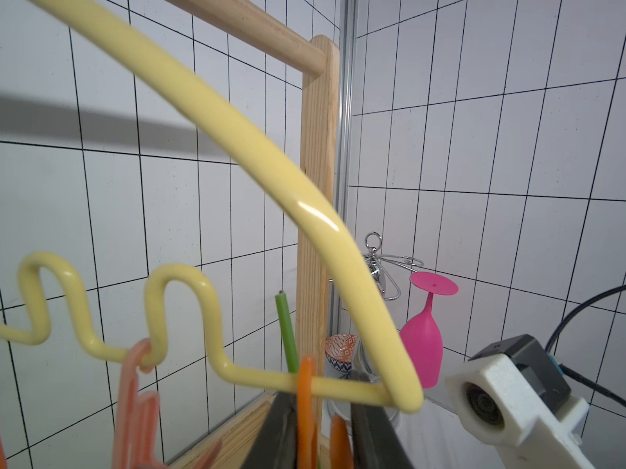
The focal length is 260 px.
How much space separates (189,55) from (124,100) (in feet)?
0.374

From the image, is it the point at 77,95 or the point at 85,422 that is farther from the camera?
the point at 85,422

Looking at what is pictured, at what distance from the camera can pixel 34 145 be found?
0.277 metres

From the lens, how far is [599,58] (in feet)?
1.255

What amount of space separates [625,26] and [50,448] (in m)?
0.920

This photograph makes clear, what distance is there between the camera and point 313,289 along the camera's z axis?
348 mm

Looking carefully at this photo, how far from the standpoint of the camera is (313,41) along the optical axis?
298mm

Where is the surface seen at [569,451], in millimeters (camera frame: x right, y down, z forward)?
(89, 71, 90)

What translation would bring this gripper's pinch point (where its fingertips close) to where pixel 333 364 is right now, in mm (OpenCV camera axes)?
(45, 224, 496)

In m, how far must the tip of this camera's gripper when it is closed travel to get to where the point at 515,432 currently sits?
0.079

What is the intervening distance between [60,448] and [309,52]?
20.90 inches

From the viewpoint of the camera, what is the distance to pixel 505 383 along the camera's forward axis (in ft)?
0.350

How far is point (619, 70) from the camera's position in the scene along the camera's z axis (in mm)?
372

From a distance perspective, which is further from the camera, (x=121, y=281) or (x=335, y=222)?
(x=121, y=281)

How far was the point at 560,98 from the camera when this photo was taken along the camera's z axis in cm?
41.5

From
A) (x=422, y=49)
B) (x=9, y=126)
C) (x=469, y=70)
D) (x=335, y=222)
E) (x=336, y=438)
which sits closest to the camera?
(x=335, y=222)

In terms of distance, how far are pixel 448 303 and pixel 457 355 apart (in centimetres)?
10.6

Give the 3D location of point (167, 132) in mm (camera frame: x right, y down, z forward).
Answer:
(-202, -133, 370)

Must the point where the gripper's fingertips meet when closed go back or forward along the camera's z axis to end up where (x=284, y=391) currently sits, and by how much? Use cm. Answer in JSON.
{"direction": "back", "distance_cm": 1.7}

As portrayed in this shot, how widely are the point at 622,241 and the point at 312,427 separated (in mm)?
568

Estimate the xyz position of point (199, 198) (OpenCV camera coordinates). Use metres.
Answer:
(-0.178, -0.053, 0.420)

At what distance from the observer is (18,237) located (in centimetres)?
27.8

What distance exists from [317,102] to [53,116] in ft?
0.933

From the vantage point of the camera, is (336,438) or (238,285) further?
(238,285)

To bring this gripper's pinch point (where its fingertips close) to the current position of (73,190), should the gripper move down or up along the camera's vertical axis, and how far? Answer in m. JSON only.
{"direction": "up", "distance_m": 0.098}

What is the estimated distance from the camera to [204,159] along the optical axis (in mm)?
416

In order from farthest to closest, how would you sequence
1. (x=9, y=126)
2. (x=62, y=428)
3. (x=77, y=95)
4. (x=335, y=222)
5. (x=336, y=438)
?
(x=62, y=428) > (x=77, y=95) > (x=9, y=126) > (x=336, y=438) > (x=335, y=222)
